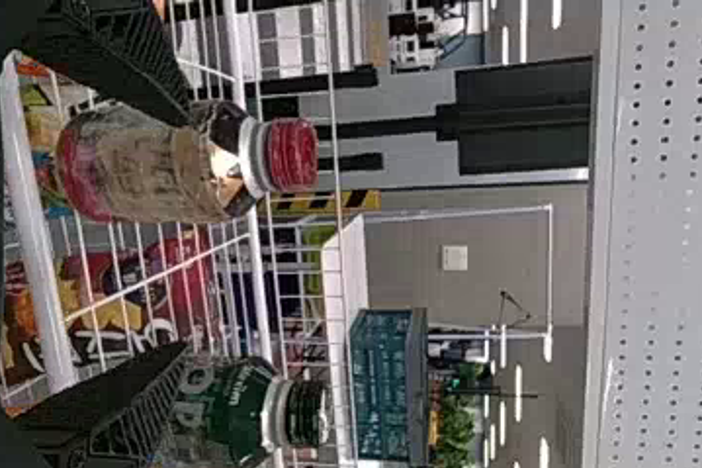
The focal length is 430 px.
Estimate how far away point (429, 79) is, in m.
2.05
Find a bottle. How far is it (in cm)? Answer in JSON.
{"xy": [145, 171], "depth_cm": 20.6}
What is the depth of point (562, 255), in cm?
199.8
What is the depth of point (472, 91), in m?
1.34
